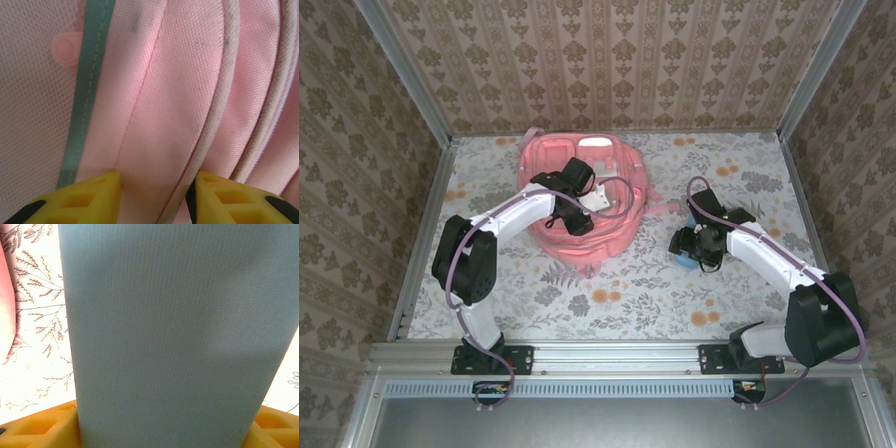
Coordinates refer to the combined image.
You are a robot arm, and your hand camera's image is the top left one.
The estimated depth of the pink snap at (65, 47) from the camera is 7.7 centimeters.
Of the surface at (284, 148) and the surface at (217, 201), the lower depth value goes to the surface at (217, 201).
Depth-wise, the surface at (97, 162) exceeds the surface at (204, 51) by 2.4 centimeters.
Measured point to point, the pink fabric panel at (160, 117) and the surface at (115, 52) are 3.3 centimeters apart.
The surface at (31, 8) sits 7.4 centimeters from the camera.
